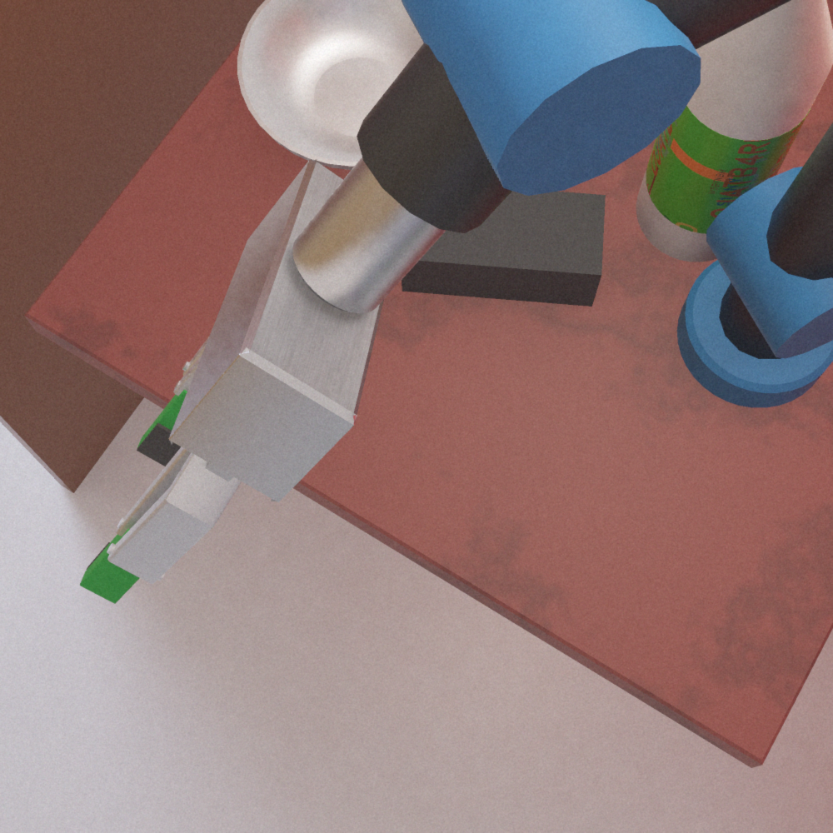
distance from the bowl at (322, 71) to point (533, 32) is roughly 522 mm
The camera sees point (516, 112) at a depth of 390 mm.
Point (317, 156) has a depth from the camera of 843 mm.
The range from the camera to the bowl at (322, 71) is 884 mm.
Along the camera's viewing axis, the block at (521, 252) is 789 mm out.
